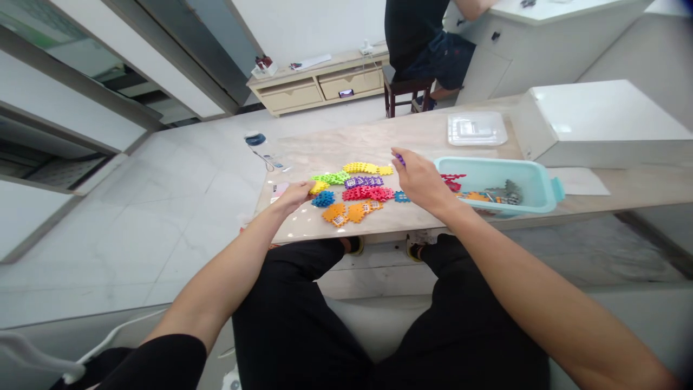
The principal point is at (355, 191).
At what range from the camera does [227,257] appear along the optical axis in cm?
27.3

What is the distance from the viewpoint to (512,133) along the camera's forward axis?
0.637 meters

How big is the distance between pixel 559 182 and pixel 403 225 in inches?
14.91

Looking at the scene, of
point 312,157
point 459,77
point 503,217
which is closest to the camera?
point 503,217

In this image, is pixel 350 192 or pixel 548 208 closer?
pixel 548 208

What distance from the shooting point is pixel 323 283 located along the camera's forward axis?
2.725 feet

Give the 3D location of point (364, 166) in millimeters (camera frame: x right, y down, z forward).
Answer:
(34, -125, 638)

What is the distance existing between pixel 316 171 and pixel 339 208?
0.245 metres

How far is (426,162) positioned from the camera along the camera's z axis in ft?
0.946

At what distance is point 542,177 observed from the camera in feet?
1.285

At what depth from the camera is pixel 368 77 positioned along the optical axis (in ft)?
5.009

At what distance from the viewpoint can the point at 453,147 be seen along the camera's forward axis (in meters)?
0.654

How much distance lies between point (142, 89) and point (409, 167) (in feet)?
10.808

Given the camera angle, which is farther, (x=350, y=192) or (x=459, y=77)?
(x=459, y=77)

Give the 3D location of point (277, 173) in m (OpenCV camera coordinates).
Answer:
(-0.345, -0.108, 0.760)

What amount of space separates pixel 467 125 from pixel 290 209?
2.565ft

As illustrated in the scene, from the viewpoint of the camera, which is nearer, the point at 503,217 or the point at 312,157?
the point at 503,217

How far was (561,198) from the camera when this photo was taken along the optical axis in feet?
1.177

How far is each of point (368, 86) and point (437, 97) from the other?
0.708m

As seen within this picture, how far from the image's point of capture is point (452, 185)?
53.9cm

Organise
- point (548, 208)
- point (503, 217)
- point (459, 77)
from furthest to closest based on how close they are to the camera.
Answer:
point (459, 77)
point (503, 217)
point (548, 208)

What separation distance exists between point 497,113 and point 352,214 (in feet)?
2.566

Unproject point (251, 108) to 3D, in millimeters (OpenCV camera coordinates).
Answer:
(-1403, -1492, 2312)
